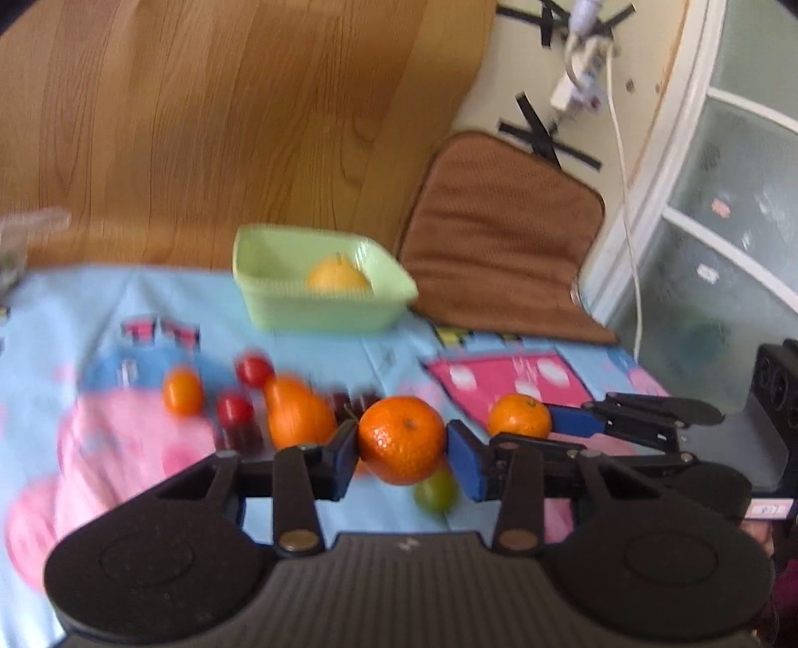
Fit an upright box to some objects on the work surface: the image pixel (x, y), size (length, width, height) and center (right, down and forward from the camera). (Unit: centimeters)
1. orange cherry tomato: [183, 395], [2.6, 2.6, 2.6], [-13.8, 4.6, 20.6] cm

